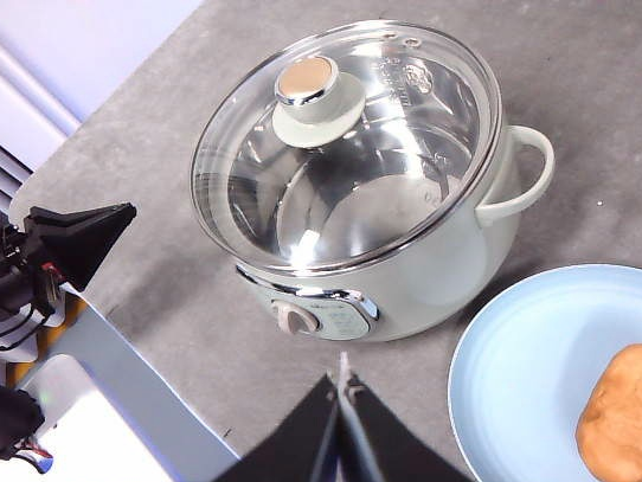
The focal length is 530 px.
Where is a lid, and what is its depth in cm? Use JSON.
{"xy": [303, 168], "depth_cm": 50.7}
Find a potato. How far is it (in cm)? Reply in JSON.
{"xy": [633, 417], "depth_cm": 31.7}
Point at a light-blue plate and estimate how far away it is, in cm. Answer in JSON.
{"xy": [533, 354], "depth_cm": 40.5}
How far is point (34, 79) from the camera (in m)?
1.25
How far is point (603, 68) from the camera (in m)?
0.51
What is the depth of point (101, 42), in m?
1.30
